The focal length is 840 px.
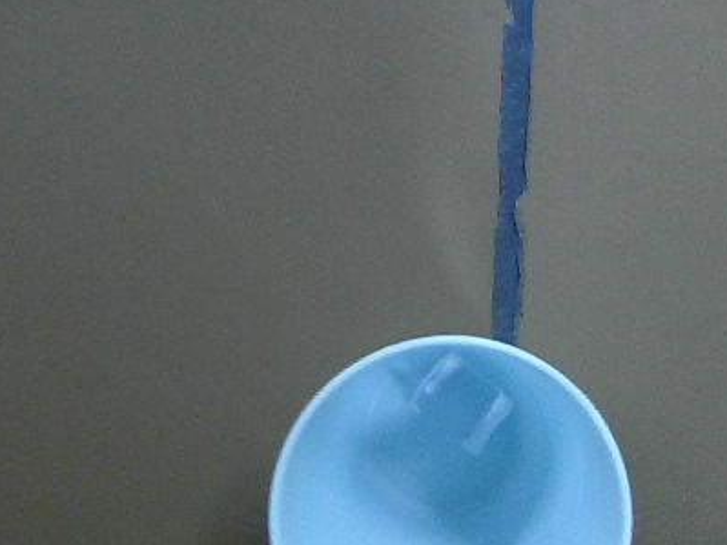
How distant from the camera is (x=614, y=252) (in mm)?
258

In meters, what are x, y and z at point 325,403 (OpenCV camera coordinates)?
(-0.008, 0.029, 0.189)

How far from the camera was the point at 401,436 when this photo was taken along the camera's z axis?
0.851 feet

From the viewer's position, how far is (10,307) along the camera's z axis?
0.881 feet

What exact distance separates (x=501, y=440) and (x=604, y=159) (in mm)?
92

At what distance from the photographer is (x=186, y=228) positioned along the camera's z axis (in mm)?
264

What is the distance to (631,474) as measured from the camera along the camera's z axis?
0.859 feet

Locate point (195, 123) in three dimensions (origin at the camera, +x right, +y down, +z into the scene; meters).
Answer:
(-0.052, -0.047, 0.262)

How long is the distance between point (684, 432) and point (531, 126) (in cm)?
10.6

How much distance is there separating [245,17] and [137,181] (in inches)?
2.40

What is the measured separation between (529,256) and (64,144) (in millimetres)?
148

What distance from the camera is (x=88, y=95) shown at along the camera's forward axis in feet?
0.865

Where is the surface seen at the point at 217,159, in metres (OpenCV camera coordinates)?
(-0.045, -0.035, 0.263)

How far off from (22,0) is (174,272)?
0.317 ft

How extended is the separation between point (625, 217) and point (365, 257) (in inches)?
3.22

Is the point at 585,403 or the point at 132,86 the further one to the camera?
the point at 132,86

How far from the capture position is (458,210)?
10.23 inches

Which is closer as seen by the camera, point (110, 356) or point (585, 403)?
point (585, 403)

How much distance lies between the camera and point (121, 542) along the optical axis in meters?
0.271

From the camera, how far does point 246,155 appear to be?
0.262m

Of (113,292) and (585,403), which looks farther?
(113,292)
